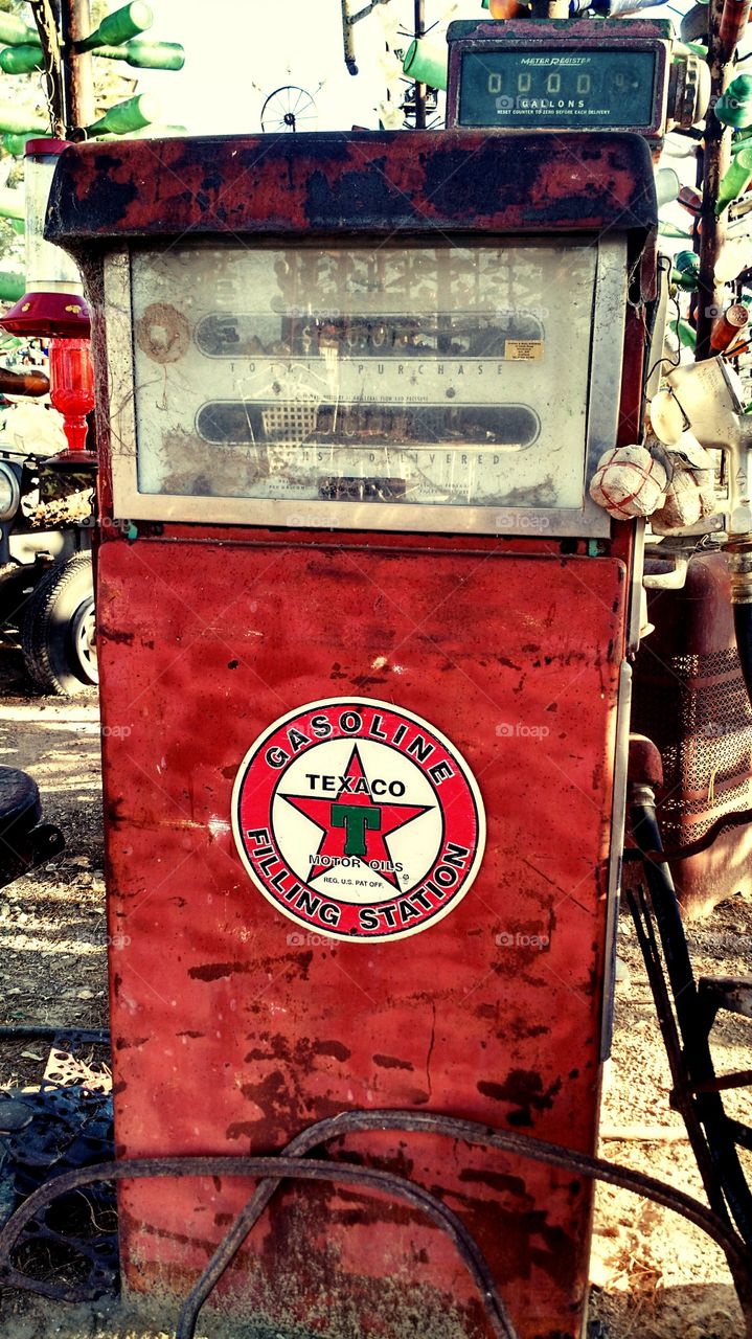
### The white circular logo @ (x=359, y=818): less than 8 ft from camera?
yes

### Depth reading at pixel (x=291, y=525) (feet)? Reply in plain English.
The camera is 5.2 ft from pixel (x=291, y=525).

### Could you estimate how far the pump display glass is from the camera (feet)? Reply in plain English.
About 5.0 ft from the camera.

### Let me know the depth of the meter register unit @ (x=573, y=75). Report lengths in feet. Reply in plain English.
Depth: 5.7 ft.

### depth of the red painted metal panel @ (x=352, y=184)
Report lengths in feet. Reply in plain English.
4.9 ft or so.

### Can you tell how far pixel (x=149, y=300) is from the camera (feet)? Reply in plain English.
It's about 5.1 ft away.

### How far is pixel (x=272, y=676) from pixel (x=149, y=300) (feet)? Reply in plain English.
It comes to 1.4 ft.

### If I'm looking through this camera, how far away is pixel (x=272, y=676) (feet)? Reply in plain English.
The depth is 5.3 ft.

